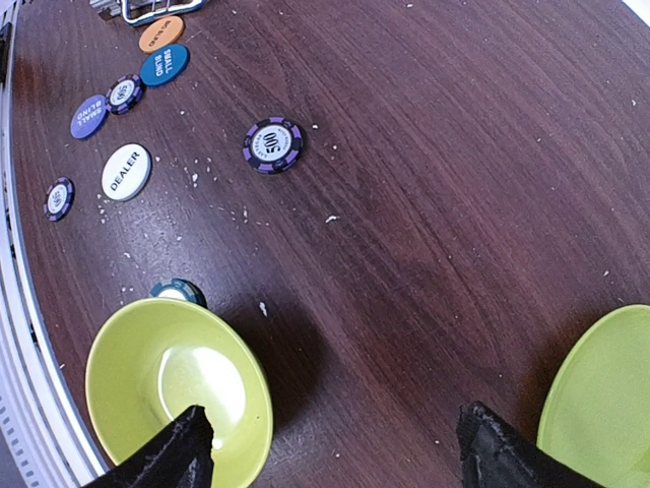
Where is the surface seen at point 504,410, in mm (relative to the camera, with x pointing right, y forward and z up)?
(107, 177, -104)

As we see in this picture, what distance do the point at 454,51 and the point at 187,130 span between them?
0.712 feet

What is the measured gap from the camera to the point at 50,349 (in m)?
0.210

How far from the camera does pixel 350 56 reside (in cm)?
23.8

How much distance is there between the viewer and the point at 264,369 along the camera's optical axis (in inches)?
7.69

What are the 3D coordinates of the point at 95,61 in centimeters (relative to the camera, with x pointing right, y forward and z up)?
(-24.9, 27.3, 19.2)

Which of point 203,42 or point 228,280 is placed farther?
point 203,42

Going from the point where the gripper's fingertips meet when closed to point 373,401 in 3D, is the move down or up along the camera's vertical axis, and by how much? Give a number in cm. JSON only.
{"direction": "down", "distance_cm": 3.8}

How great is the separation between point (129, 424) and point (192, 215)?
5.63 inches

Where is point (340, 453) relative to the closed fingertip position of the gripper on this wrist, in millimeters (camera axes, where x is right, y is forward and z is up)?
(5, 89, -73)

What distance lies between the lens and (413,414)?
0.182 m

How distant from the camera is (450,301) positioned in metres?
0.195

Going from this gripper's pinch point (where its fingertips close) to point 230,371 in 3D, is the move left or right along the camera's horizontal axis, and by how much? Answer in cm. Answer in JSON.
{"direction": "left", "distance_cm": 5.9}

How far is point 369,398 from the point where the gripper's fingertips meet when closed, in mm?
104

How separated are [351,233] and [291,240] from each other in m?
0.037

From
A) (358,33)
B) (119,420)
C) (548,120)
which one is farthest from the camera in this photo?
(358,33)

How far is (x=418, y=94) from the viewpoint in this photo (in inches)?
8.88

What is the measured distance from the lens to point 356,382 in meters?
0.190

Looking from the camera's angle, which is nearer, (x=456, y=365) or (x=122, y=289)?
(x=456, y=365)

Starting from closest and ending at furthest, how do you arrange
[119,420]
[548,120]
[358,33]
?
[119,420] < [548,120] < [358,33]

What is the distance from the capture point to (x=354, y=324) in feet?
0.646

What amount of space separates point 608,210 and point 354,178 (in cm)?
19.1

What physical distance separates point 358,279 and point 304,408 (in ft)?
0.277

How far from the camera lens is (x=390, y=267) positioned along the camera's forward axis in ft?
0.663

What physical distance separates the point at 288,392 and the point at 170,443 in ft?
0.431

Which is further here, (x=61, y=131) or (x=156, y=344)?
(x=61, y=131)

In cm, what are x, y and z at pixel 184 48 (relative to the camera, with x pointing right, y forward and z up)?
(-12.9, 25.4, 17.2)
